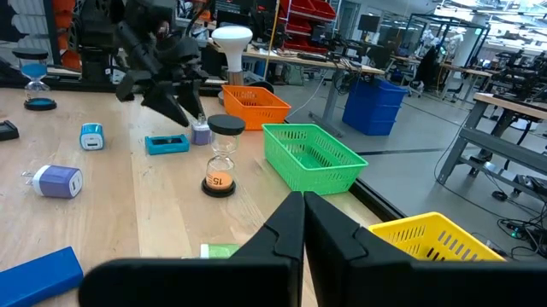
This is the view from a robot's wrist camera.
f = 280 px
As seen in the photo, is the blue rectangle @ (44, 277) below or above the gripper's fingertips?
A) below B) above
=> A
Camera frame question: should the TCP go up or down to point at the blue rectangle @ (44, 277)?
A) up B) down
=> B
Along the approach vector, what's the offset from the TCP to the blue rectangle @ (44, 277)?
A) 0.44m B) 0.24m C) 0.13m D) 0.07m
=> D
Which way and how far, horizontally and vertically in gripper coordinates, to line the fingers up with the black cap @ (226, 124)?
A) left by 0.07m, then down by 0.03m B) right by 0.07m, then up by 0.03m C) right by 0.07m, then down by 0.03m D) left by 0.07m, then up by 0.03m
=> A
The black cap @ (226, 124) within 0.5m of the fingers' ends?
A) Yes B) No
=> A
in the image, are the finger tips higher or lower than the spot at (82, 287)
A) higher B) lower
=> A
